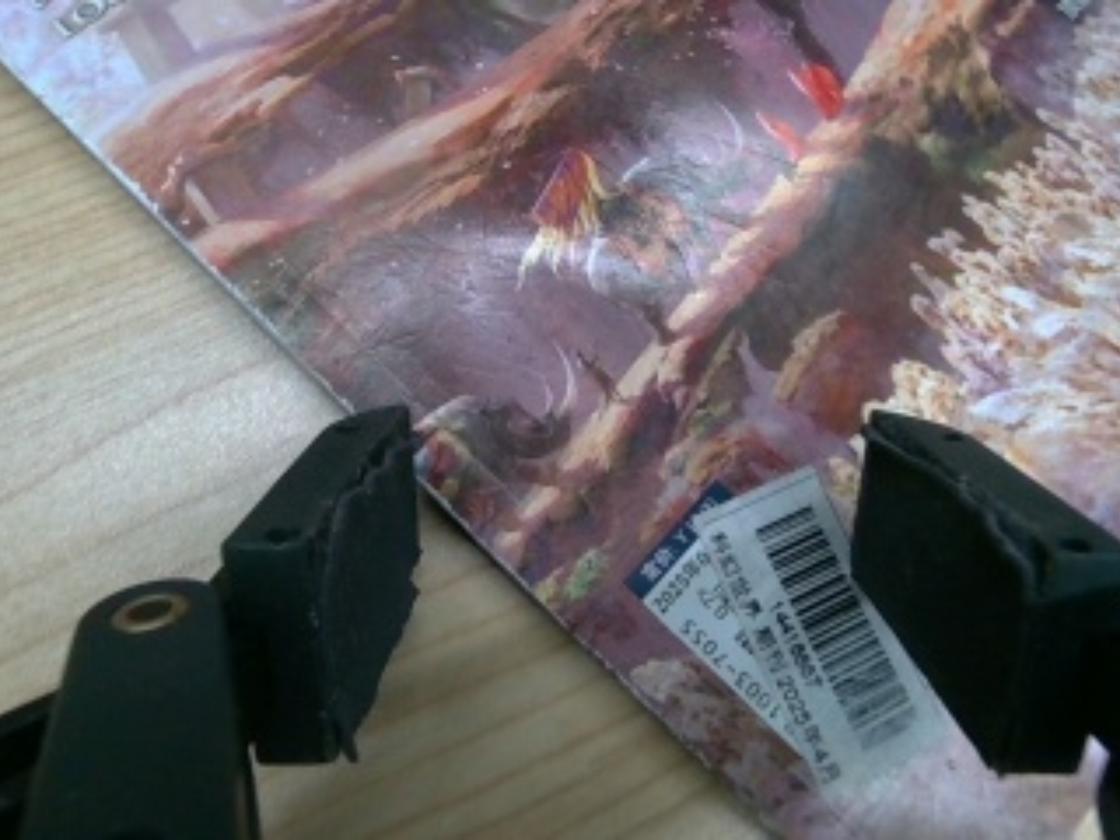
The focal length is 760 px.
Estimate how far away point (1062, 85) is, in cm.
13.4
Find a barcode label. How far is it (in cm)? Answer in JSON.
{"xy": [792, 614], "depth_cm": 10.8}
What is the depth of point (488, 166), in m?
0.123
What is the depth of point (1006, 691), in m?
0.068
